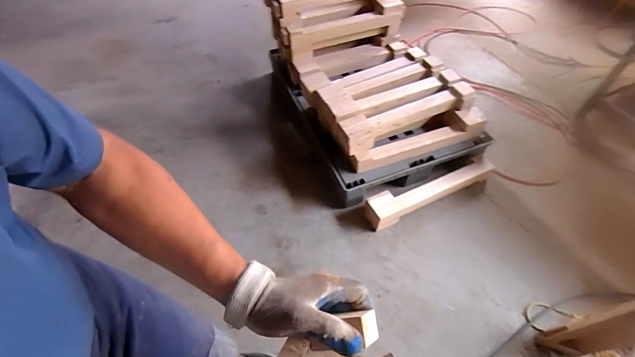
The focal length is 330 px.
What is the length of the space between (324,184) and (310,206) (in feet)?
0.389

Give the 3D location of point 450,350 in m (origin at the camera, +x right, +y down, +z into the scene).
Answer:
(0.455, 0.592, 1.139)

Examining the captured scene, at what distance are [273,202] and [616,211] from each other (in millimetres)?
1544

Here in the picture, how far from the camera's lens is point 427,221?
4.705 ft

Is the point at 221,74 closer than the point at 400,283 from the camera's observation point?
No

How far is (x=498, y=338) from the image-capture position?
3.820ft

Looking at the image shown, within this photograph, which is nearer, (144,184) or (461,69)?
(144,184)

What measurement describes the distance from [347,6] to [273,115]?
0.702 m

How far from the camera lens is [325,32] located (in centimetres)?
173.2

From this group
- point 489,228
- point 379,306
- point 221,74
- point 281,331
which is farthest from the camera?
point 221,74

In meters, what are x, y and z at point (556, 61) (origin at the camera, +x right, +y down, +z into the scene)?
(1.560, -0.760, 2.163)

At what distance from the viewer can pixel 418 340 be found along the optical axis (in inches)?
45.96

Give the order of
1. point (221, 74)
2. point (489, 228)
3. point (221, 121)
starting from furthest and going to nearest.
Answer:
point (221, 74)
point (221, 121)
point (489, 228)

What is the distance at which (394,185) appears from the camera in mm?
1544

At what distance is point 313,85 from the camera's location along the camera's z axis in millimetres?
1558

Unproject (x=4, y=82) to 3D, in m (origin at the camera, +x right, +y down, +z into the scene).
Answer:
(-0.234, -0.072, 0.248)

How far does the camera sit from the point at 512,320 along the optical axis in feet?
3.930

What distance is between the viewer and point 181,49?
2.292 m

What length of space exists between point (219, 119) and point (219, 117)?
0.014 meters

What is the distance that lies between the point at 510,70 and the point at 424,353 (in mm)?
1864

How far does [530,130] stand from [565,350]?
1190 mm

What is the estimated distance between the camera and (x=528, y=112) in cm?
196.1

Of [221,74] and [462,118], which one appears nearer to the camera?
[462,118]
